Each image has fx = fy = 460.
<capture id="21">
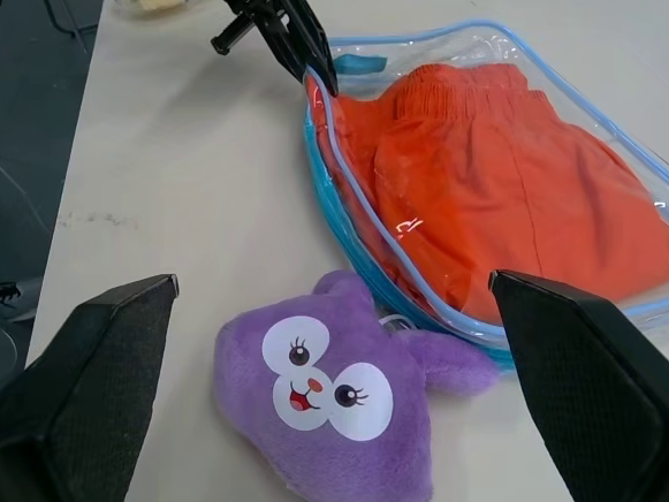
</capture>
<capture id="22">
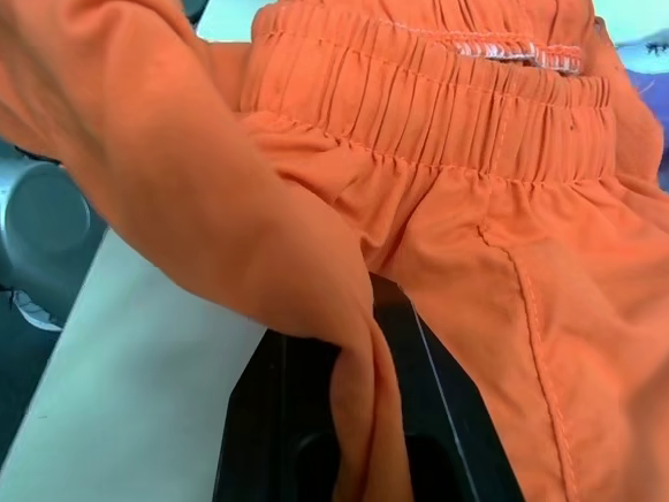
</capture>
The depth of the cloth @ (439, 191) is 10.5 centimetres.
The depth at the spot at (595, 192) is 12.0 centimetres.
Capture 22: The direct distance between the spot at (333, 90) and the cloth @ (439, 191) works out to 3.3 centimetres.
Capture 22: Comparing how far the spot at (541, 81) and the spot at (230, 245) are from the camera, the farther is the spot at (541, 81).
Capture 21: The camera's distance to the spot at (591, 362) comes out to 7.0 centimetres.
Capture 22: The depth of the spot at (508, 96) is 11.2 centimetres.
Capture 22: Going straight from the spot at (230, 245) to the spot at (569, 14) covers 12.1 centimetres.
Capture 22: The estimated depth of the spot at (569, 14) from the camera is 12.6 centimetres.
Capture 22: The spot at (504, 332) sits 9.0 centimetres from the camera.
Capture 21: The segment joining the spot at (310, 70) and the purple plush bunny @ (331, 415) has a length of 22.4 centimetres.
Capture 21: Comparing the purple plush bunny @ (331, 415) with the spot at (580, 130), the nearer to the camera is the purple plush bunny @ (331, 415).
